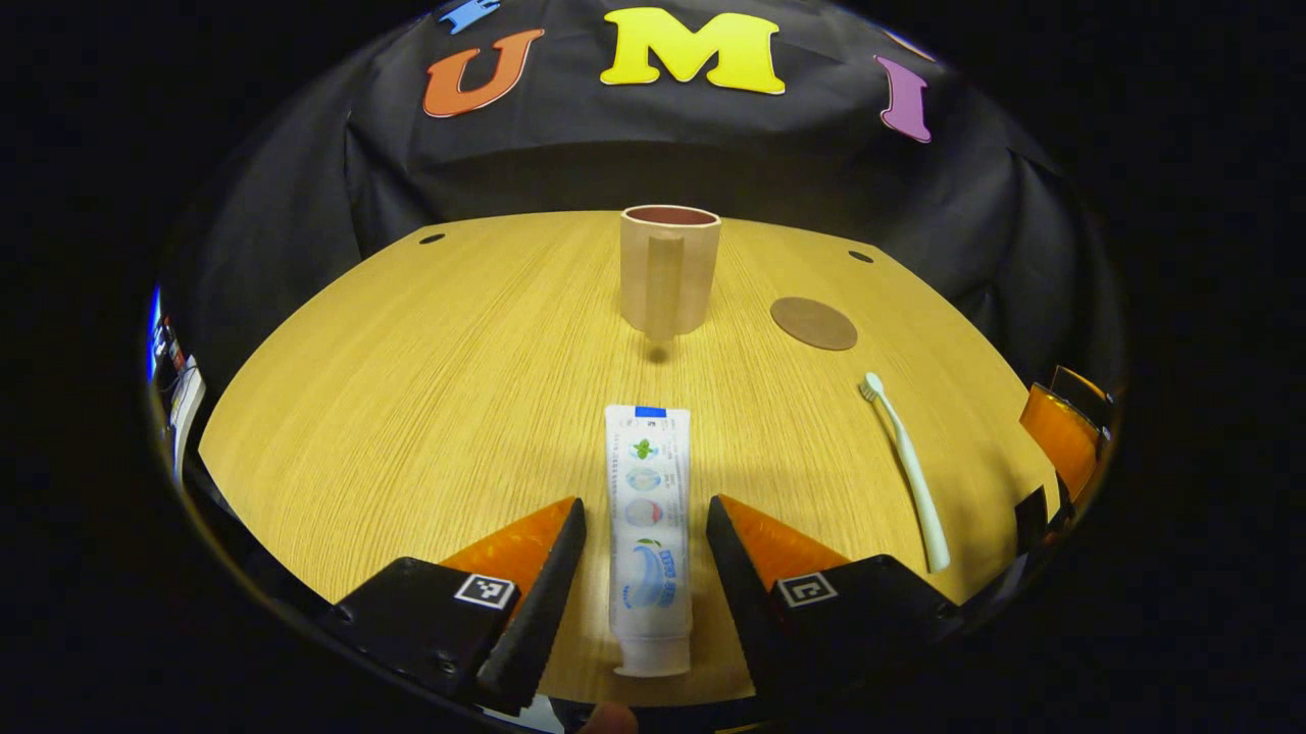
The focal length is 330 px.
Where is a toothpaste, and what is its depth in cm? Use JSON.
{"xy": [650, 620], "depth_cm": 9.8}
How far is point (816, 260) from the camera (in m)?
0.420
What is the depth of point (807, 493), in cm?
15.4
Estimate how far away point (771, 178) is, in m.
0.500
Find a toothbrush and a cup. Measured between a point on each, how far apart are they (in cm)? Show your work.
Toothbrush: pixel (872, 388), depth ≈ 19.9 cm
Cup: pixel (668, 266), depth ≈ 19.3 cm
Offset across the image ≈ 17.6 cm
Depth offset = 19.9 - 19.3 = 0.6 cm
Distance = sqrt(offset across the image^2 + depth offset^2) = sqrt(17.6^2 + 0.6^2) = 17.6 cm
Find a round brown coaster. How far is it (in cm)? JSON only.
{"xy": [804, 317], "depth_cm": 28.2}
